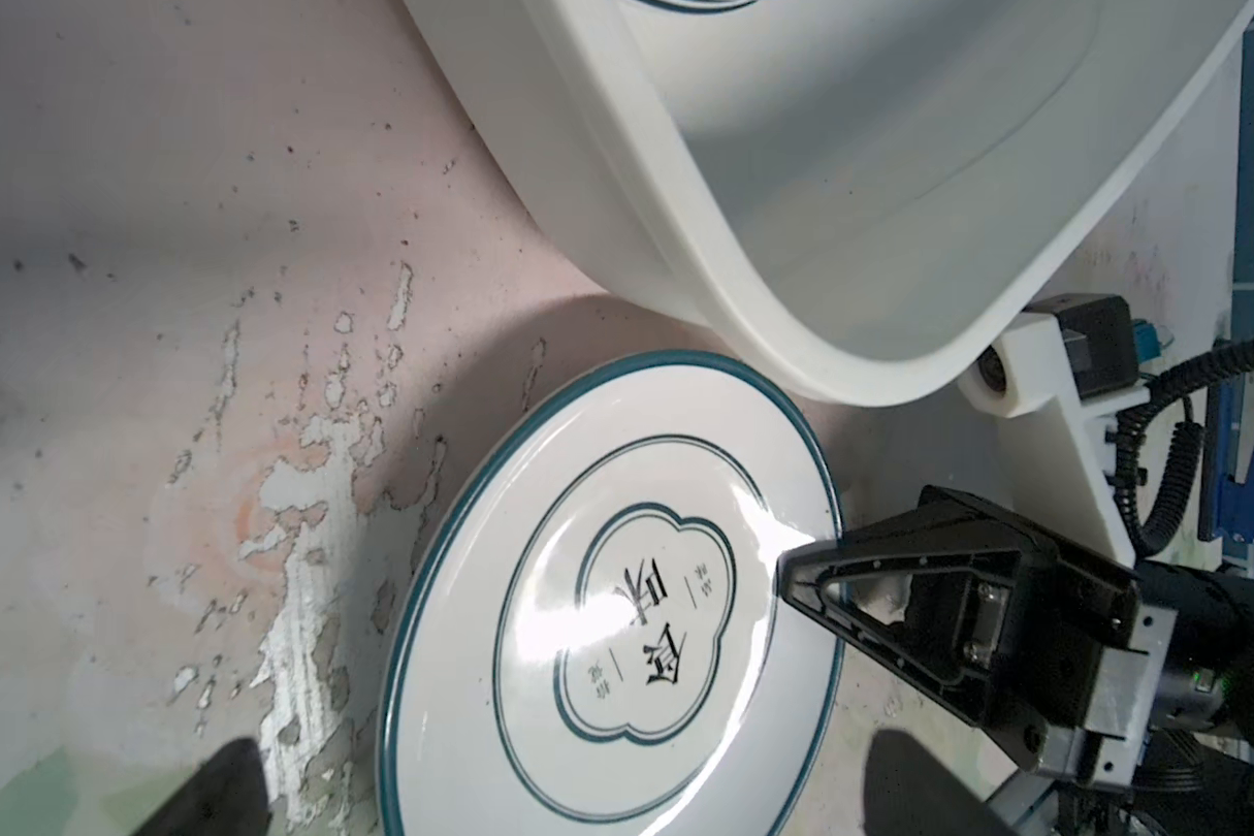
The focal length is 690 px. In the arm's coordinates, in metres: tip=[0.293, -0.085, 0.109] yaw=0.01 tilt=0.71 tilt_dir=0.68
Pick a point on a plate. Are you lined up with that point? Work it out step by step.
Plate: at (612, 686)
Where the gripper would land if it went straight down: (332, 564)
Gap right in the picture ≈ 0.085 m
Gap up in the picture ≈ -0.050 m
Picture right, in the arm's axes = (cos(yaw), sin(yaw)) = (cos(0.01), sin(0.01)) = (1.000, 0.010)
Picture up, in the arm's axes = (-sin(yaw), cos(yaw)) = (-0.010, 1.000)
Move = gap right × picture right + gap up × picture up = 0.085 × (1.000, 0.010) + (-0.050) × (-0.010, 1.000) = (0.086, -0.049) m
New position = tip + move = (0.293, -0.085) + (0.086, -0.049) = (0.379, -0.134) m
Distance to move = √(0.086² + (-0.049)²) = 0.099 m
Lined up (within 0.02 m)? 0.099 ≥ 0.02, so no
